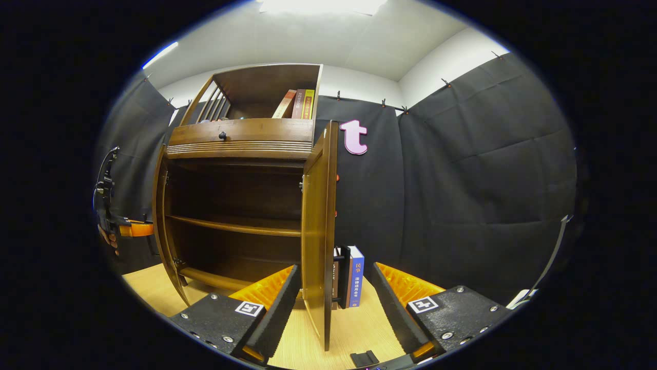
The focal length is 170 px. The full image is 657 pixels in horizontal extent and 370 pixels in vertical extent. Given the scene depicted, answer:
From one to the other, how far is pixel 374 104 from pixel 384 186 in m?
0.803

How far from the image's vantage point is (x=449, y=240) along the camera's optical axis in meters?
0.639

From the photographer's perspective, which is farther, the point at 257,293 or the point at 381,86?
the point at 381,86

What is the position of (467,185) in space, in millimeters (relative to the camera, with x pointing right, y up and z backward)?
(672, 15, -599)

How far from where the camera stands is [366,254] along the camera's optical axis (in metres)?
0.973

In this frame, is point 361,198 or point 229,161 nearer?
point 229,161

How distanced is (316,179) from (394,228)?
91.0 cm

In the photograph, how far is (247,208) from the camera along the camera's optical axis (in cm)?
75.7

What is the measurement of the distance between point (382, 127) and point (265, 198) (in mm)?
990

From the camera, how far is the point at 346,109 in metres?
1.129

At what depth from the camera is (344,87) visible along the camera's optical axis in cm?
178.1

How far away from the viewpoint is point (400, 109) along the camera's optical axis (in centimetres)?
121.0

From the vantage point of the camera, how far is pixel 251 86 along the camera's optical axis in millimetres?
702

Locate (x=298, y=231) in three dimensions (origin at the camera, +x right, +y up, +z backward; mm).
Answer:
(-92, -142, -458)

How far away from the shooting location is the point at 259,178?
2.565 ft

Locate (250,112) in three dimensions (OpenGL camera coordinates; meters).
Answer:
(-0.506, 0.544, -0.849)

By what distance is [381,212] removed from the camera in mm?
1014

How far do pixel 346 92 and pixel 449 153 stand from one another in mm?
1640

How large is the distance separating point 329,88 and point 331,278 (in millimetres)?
2236

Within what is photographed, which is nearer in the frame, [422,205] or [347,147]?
[422,205]

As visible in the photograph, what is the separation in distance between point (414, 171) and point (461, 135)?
0.450 m

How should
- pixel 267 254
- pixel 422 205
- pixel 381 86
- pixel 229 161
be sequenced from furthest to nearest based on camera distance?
pixel 381 86 → pixel 422 205 → pixel 267 254 → pixel 229 161

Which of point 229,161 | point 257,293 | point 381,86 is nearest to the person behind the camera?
point 257,293
